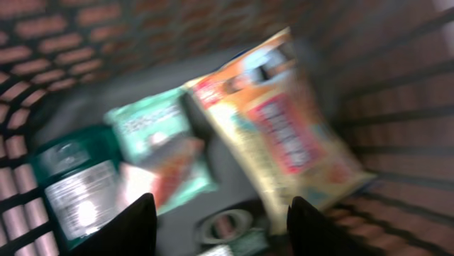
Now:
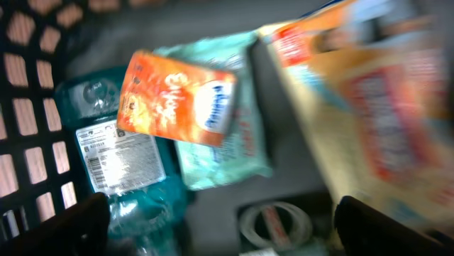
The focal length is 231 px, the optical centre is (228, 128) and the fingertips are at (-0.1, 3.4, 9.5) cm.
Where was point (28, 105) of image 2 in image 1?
[7, 173]
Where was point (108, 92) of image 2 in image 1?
[76, 149]
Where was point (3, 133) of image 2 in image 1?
out of view
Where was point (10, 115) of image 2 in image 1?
out of view
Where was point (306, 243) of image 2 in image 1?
[246, 232]
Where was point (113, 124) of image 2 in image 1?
[83, 173]
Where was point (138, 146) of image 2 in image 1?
[107, 186]
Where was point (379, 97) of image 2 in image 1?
[277, 117]
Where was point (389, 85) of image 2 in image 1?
[281, 107]
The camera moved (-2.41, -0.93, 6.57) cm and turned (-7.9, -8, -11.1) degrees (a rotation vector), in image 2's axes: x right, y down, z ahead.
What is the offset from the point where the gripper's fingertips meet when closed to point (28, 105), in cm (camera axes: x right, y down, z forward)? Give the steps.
In image 1: (7, 173)
Lens distortion: small
With the camera's turn undone = (7, 173) rotated by (7.9, 8, 11.1) degrees = (62, 102)
Shift in x = 62 - 28 = 34 px
Pixels from centre = 62 - 228 = -166 px
Depth = (focal length · move right - pixels from centre · move ahead) / shift = (231 · (-2.41) - (-166) · 6.57) / 34 = (-556.71 - (-1090.62)) / 34 = 533.91 / 34 = 15.7 cm
Right of the camera ≈ -13.8 cm
Down from the camera ≈ -1.6 cm
From the fingertips = (right, down, depth) - fingertips = (-13.8, -1.6, 15.7) - (-0.1, 3.4, 9.5) = (-13.7, -5.0, 6.2) cm
Between the fingers? no
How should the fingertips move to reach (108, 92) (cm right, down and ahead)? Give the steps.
In image 1: (76, 149)
Lens distortion: small, but the shift is too small to rely on once the turn is undone
Estimated depth ≈ 17.2 cm
Right of the camera = (x - centre x) · depth / focal length = (108 - 228) · 17.2 / 231 = -8.9 cm
Down from the camera = (y - centre y) · depth / focal length = (92 - 128) · 17.2 / 231 = -2.7 cm
From the fingertips = (right, down, depth) - fingertips = (-8.9, -2.7, 17.2) - (-0.1, 3.4, 9.5) = (-8.8, -6.1, 7.7) cm
Between the fingers? no
